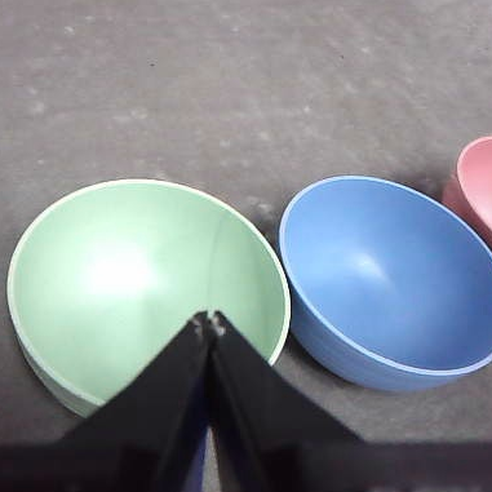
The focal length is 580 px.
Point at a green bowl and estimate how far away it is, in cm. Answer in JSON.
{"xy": [133, 276], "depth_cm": 38.4}
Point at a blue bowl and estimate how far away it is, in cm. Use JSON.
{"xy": [393, 279], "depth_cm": 42.7}
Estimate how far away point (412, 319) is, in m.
0.403
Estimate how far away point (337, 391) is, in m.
0.378
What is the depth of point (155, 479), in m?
0.073
